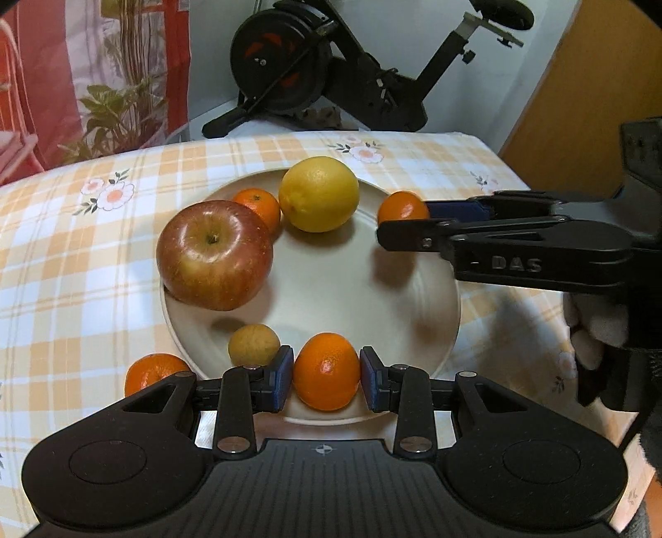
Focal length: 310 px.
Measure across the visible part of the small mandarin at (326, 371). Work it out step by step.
Actual span ≈ 3.9 cm
Endpoints: (323, 411), (330, 332)
Span in the image = √((330 - 323)² + (411 - 332)²) = 79 px
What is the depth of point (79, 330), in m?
0.158
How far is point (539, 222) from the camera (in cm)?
12.4
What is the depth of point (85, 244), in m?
0.195
